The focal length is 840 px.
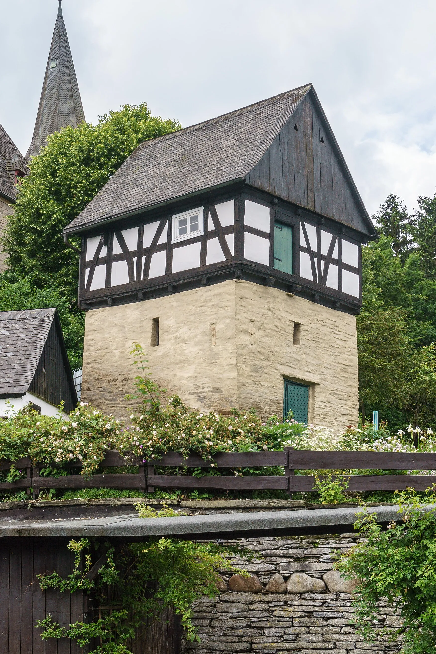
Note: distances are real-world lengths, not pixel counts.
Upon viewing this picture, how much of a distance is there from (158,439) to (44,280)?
642 inches

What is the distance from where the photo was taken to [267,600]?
11566 millimetres

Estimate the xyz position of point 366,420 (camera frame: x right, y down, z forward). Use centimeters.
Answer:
(368, 233, 2070)

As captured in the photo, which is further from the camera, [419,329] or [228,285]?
[419,329]

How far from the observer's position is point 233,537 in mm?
8683

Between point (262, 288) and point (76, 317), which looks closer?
point (262, 288)

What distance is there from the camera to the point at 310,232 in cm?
1853

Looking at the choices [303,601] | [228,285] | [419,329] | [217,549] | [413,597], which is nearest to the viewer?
[413,597]

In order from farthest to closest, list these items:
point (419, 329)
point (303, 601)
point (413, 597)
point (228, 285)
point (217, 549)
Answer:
1. point (419, 329)
2. point (228, 285)
3. point (303, 601)
4. point (217, 549)
5. point (413, 597)

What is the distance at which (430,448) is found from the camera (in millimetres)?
13351

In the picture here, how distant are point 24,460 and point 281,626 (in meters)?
4.46

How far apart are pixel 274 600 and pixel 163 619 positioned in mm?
2008

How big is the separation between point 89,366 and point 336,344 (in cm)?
562

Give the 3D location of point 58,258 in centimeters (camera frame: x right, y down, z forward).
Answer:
(-521, -225, 2743)

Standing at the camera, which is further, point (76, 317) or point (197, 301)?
point (76, 317)

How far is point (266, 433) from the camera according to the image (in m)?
13.1

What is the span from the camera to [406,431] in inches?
933

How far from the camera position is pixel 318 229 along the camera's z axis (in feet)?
61.7

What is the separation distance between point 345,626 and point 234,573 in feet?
5.49

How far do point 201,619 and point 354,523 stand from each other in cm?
525

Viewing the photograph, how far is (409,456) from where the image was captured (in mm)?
11566

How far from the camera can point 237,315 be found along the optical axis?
16.4 meters

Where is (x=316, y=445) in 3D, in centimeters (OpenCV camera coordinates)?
(166, 200, 1407)
